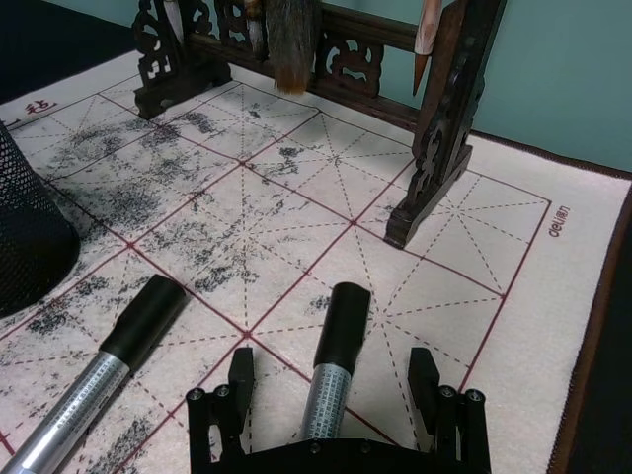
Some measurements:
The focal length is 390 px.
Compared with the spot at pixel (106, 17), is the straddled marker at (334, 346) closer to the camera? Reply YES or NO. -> YES
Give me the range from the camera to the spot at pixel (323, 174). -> 28.6 cm
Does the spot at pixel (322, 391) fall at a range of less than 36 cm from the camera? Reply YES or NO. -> YES
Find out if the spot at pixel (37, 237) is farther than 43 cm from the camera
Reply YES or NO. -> NO
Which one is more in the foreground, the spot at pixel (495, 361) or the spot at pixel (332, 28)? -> the spot at pixel (495, 361)
